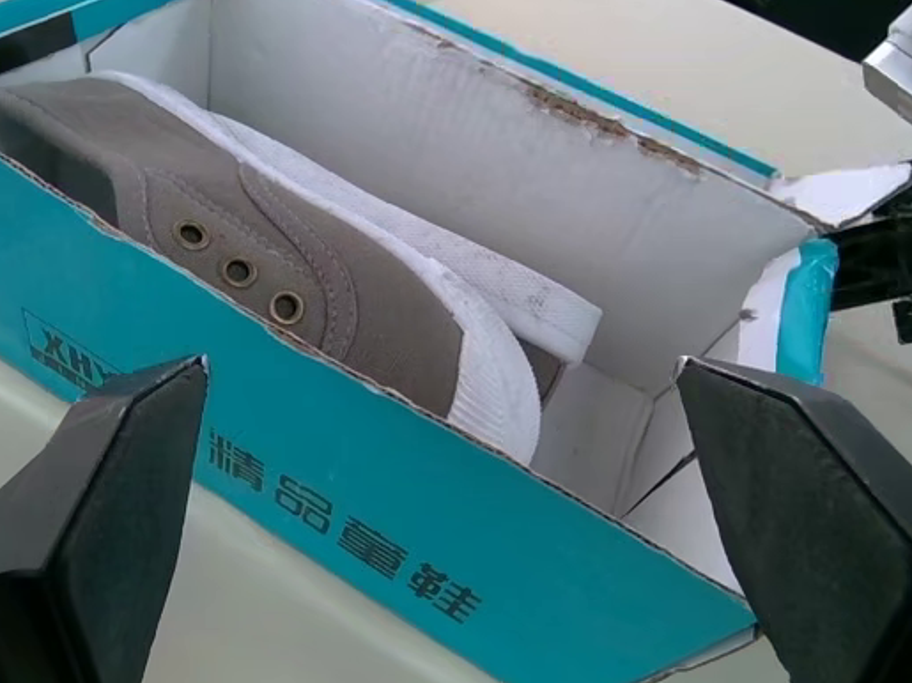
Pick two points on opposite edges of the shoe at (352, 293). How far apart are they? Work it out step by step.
Actual span ≈ 15.4 cm
Opposite edges: (31, 85), (539, 414)
Apparent span = √((539 - 31)² + (414 - 85)²) = 605 px
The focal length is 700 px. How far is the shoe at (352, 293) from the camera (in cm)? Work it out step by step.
Depth = focal length × actual span / apparent span = 700 × 15.4 / 605 = 17.8 cm
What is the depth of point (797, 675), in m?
0.08
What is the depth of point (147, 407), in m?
0.08
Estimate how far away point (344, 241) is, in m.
0.18
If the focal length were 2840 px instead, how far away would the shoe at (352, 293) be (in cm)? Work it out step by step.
Depth = focal length × actual span / apparent span = 2840 × 15.4 / 605 = 72.3 cm
